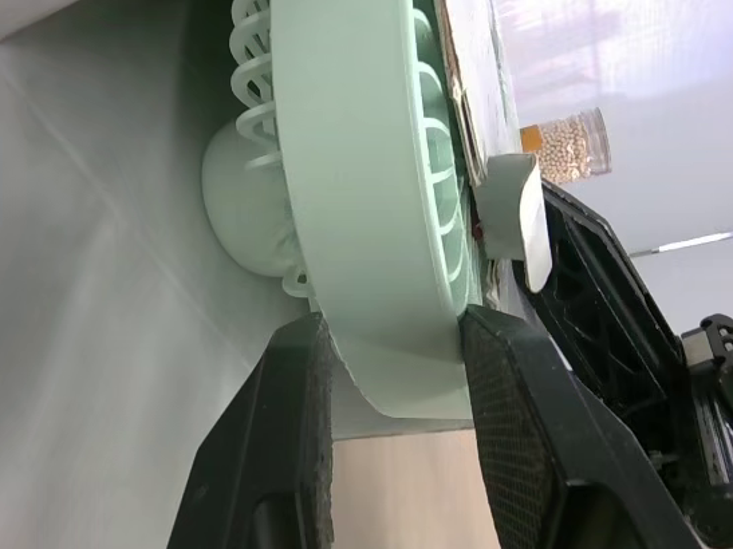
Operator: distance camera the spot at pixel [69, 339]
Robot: About 99 millimeters.
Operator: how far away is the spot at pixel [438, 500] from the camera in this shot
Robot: About 288 millimeters.
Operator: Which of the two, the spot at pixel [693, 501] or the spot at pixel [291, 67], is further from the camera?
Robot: It would be the spot at pixel [693, 501].
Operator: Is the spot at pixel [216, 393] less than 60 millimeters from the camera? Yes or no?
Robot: No.
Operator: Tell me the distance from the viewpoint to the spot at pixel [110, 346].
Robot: Estimated at 108 millimeters.
